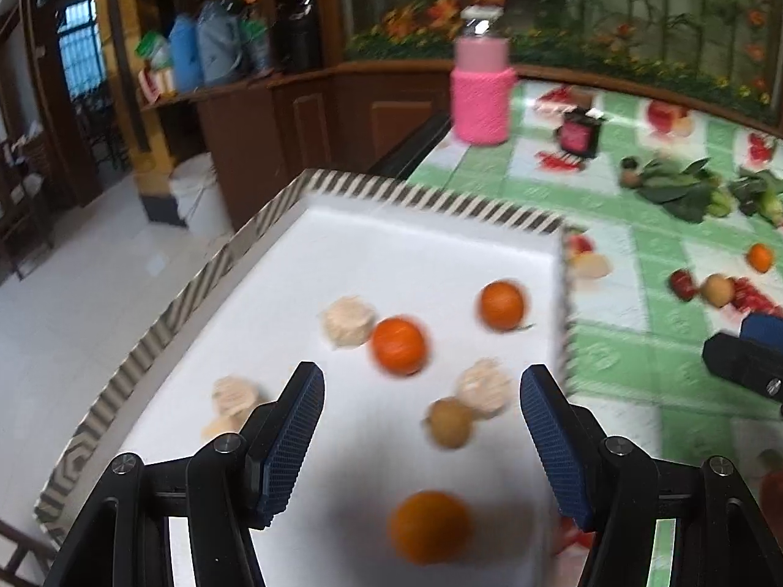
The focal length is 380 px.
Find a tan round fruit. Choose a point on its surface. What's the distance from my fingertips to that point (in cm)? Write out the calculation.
Where the fingertips would meet: pixel (420, 379), depth ≈ 13.1 cm
Tan round fruit: pixel (450, 417), depth ≈ 16.6 cm
Forward = object depth - fingertip depth = 16.6 - 13.1 = 3.5 cm
Right of the fingertips ≈ 1.4 cm
Down from the fingertips ≈ 2.8 cm
Distance = sqrt(forward^2 + right^2 + down^2) = sqrt(3.5^2 + 1.4^2 + 2.8^2) = 4.7 cm
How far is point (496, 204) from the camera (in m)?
0.28
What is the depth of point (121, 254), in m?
1.65
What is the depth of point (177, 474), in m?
0.07
